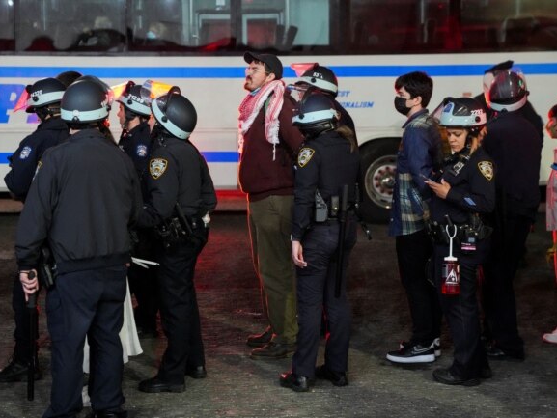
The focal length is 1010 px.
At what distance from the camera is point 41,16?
1228 centimetres

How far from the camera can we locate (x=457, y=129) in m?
6.12

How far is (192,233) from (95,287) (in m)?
0.95

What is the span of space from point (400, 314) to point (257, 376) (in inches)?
81.9

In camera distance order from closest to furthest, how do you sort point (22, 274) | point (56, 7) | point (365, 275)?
point (22, 274), point (365, 275), point (56, 7)

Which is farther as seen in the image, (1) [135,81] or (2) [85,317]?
(1) [135,81]

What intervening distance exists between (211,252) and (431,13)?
175 inches

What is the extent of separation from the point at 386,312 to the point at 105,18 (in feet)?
19.6

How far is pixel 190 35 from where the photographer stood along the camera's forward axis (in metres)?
12.5

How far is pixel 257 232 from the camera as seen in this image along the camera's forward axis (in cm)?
715

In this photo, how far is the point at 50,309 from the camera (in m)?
5.34

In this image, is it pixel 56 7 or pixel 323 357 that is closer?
pixel 323 357

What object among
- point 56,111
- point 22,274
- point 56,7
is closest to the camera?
point 22,274

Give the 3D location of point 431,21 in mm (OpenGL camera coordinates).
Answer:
(1925, 2363, -12716)

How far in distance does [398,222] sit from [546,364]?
137 cm

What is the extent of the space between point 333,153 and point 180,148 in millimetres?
922

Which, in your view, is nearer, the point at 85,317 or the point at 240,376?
the point at 85,317

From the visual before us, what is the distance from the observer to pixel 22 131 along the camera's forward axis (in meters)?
12.2

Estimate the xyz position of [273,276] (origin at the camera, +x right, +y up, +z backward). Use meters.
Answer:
(-0.03, -0.47, -7.05)

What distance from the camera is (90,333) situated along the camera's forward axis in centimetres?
545

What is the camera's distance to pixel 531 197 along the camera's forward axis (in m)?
6.86

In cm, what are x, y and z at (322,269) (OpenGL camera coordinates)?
(27, -37, -614)

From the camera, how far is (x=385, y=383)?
6314 mm
